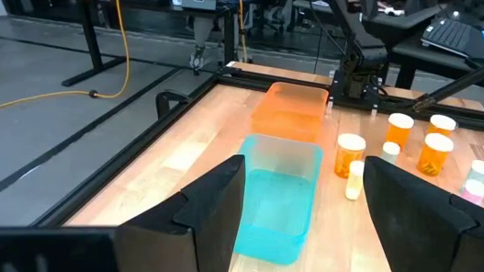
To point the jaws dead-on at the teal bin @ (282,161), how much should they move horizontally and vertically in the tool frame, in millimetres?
You'd move 4 mm left and 186 mm down.
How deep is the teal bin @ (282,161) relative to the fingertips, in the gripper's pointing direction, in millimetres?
359 mm more.
